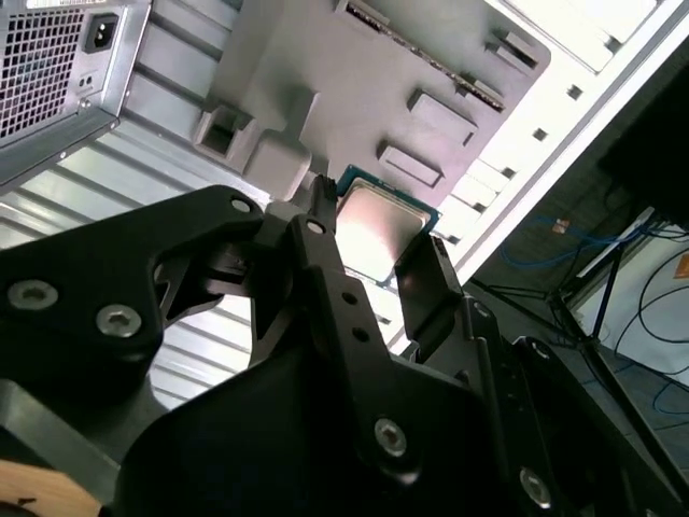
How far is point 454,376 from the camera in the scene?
0.327 ft

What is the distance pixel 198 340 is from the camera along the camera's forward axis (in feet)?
1.596

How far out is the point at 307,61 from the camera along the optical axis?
32.2cm

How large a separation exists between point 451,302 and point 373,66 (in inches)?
10.00

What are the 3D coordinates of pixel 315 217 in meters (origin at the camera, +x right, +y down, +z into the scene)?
(-0.008, -0.011, 0.122)

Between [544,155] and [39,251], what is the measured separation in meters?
0.383

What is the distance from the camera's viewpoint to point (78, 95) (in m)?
0.295

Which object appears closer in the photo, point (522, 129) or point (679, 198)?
point (522, 129)

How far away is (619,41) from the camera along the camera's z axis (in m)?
0.319

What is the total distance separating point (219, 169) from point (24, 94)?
0.522ft

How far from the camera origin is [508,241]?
140.0 centimetres

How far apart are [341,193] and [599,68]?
30.1 cm

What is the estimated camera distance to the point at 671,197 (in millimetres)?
1009

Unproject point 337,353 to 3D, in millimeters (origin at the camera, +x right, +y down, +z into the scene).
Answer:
(-1, 17, 73)

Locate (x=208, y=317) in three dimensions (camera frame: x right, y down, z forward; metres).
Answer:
(-0.149, 0.067, 0.468)

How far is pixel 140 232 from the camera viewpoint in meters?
0.083

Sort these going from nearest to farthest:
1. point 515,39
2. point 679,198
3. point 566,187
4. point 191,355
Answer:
point 515,39 → point 191,355 → point 679,198 → point 566,187

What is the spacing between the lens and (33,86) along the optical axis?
23.9cm

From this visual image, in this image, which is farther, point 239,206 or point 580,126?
point 580,126

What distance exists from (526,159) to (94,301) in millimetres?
375

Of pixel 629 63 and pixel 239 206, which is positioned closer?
pixel 239 206

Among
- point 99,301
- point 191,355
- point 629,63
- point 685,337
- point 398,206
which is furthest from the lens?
point 685,337

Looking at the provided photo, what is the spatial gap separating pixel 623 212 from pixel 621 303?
28.7 centimetres
